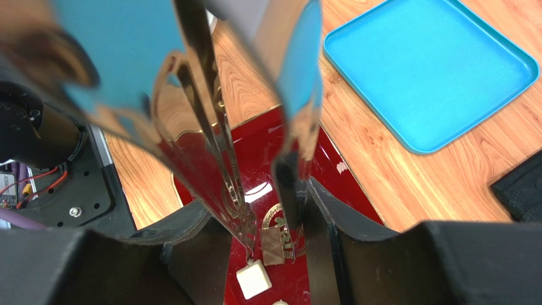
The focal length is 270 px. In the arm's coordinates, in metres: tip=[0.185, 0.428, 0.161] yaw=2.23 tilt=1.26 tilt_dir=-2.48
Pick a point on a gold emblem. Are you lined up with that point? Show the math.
Gold emblem: pixel (273, 219)
Going straight down, the gripper lands at: (273, 218)
Offset right in the picture ≈ 0.002 m
Offset up in the picture ≈ -0.001 m
Picture right, in the arm's axes = (cos(yaw), sin(yaw)) = (cos(2.23), sin(2.23)) = (-0.612, 0.790)
Picture up, in the arm's axes = (-sin(yaw), cos(yaw)) = (-0.790, -0.612)
Move = offset right · picture right + offset up · picture up = 0.002 · (-0.612, 0.790) + (-0.001) · (-0.790, -0.612) = (0.000, 0.002) m
Target = tip + move = (0.185, 0.428) + (0.000, 0.002) = (0.185, 0.430) m
Length of the move = √(0.000² + 0.002²) = 0.002 m
Lined up (within 0.02 m)? 0.002 < 0.02, so yes
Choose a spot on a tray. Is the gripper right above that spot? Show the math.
Tray: pixel (430, 65)
Going straight down, the gripper lands at: (273, 218)
Offset right in the picture ≈ 0.192 m
Offset up in the picture ≈ 0.176 m
Picture right, in the arm's axes = (cos(yaw), sin(yaw)) = (cos(2.23), sin(2.23)) = (-0.612, 0.790)
Picture up, in the arm's axes = (-sin(yaw), cos(yaw)) = (-0.790, -0.612)
Move = offset right · picture right + offset up · picture up = 0.192 · (-0.612, 0.790) + 0.176 · (-0.790, -0.612) = (-0.257, 0.044) m
Target = tip + move = (0.185, 0.428) + (-0.257, 0.044) = (-0.072, 0.472) m
Length of the move = √((-0.257)² + 0.044²) = 0.261 m
Lined up (within 0.02 m)? 0.261 ≥ 0.02, so no
